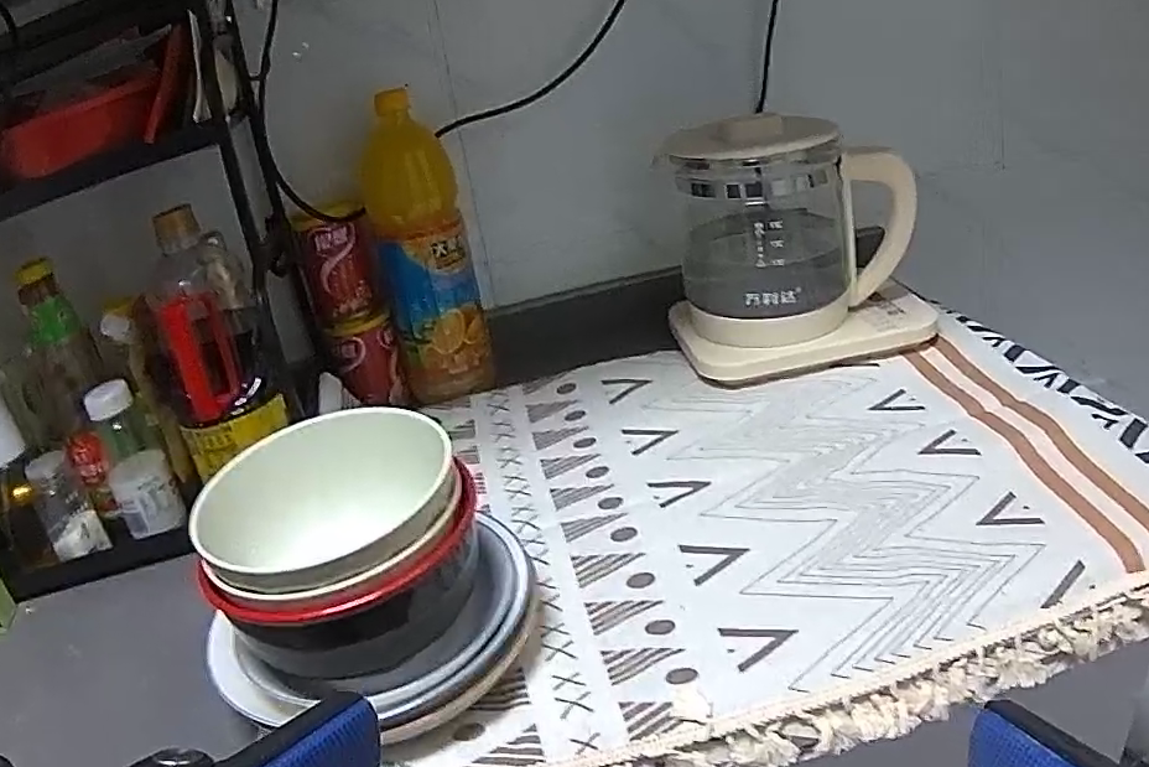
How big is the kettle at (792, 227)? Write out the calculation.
True size ≈ 19.9 cm
Endpoints: (783, 115), (803, 343)
Size in the image = √((803 − 783)² + (343 − 115)²) = 229 px
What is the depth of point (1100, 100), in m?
0.972
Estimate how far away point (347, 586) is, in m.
0.430
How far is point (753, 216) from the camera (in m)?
0.725
